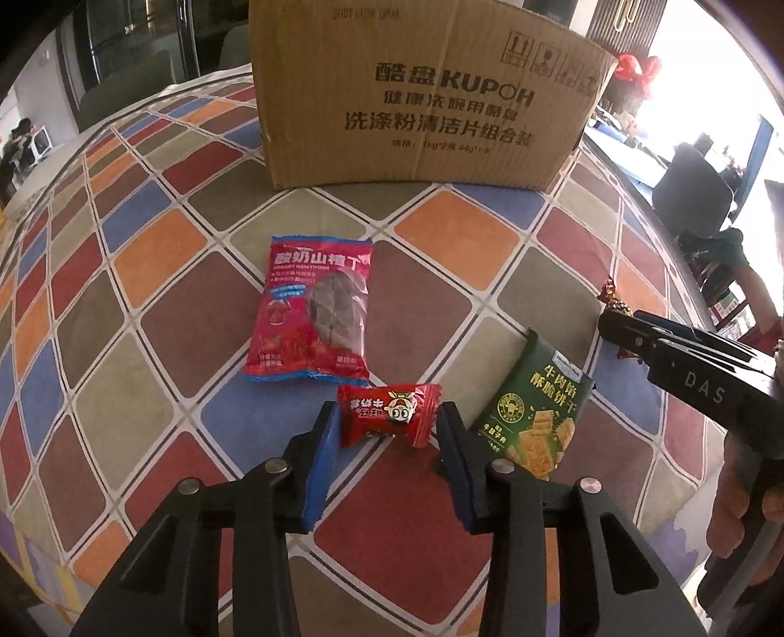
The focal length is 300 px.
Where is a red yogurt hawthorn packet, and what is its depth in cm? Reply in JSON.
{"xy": [308, 330], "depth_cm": 12.8}
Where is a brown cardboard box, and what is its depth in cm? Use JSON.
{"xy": [480, 91], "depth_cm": 13.3}
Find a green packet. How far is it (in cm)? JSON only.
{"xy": [529, 419], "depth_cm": 12.4}
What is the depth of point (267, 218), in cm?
17.6
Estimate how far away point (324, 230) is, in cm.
17.5
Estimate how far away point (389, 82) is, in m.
0.125
